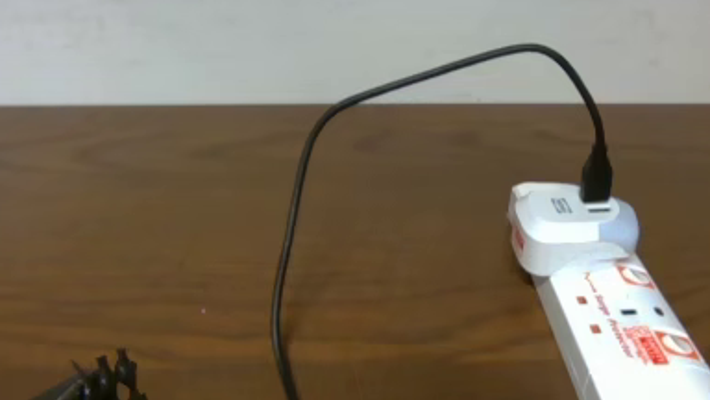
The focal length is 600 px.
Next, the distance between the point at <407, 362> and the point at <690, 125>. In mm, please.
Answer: 419 mm
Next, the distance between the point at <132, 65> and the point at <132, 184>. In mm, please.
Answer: 173 mm
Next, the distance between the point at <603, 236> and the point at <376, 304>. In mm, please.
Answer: 138 mm
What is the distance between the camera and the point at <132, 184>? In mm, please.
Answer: 492 mm
